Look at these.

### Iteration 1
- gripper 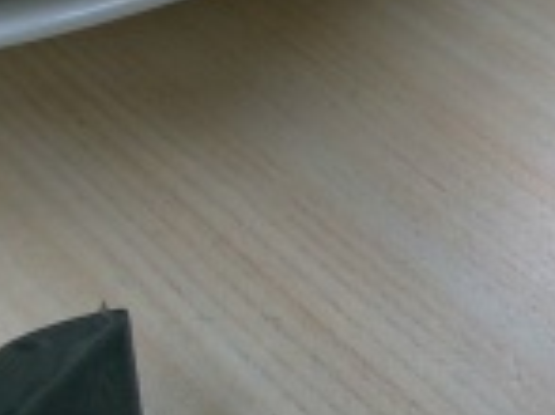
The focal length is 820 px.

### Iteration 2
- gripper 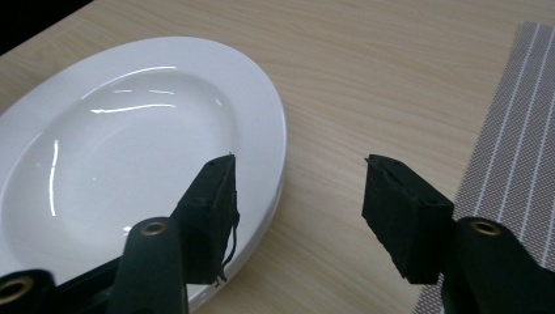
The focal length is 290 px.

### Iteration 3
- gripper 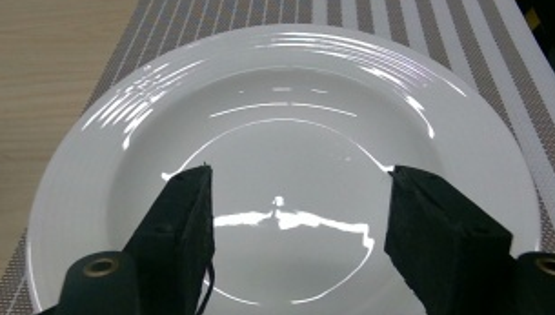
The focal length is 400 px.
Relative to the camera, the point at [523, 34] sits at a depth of 27.9 cm.
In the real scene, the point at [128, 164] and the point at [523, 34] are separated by 27.3 cm, point to point.
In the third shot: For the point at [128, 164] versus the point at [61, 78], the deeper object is the point at [61, 78].
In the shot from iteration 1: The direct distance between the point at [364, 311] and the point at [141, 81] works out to 5.4 cm.
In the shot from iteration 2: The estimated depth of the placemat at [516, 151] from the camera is 20.1 cm.
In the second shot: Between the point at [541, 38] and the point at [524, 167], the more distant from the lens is the point at [541, 38].
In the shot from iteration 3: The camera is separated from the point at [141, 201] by 19.4 cm.
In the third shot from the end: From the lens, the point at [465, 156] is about 11.7 cm away.
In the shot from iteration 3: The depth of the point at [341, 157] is 21.5 cm.
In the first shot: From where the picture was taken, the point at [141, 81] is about 13.7 cm away.
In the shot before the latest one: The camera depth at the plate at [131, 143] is 22.2 cm.
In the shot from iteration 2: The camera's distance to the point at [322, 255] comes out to 17.8 cm.
